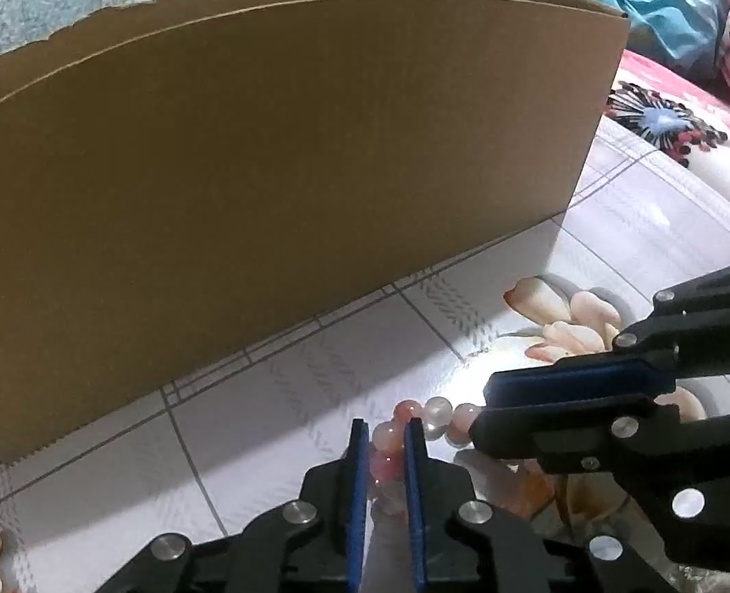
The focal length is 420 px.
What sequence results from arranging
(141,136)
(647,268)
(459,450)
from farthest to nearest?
(647,268) > (459,450) > (141,136)

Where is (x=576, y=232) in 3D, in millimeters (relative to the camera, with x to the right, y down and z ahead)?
(110, -35, 201)

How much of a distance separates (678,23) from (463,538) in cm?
72.7

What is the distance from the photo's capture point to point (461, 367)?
5.81 inches

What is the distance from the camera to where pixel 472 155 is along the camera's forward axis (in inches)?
5.53

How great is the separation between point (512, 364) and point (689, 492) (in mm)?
92

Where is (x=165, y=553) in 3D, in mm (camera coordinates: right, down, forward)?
(-39, 47, 62)

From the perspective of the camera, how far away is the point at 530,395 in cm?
11.9

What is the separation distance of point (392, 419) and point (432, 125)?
0.094m

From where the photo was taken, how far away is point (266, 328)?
0.491ft

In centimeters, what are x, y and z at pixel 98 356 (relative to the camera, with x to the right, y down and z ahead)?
(-8.3, 1.7, 11.2)

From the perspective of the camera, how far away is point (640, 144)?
0.817 feet

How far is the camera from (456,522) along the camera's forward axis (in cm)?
7.2

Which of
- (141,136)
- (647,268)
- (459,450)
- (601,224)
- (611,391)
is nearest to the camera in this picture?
(141,136)

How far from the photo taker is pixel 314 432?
0.131m

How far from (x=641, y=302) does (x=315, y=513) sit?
17.4cm

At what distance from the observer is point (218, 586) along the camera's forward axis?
6.1 cm

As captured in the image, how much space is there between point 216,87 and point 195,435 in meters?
0.106

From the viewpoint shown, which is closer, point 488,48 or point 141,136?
point 141,136

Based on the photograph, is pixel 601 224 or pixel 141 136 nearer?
pixel 141 136

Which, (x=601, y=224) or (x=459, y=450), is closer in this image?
(x=459, y=450)

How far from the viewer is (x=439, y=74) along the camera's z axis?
0.106 m

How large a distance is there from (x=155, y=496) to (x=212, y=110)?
0.114m
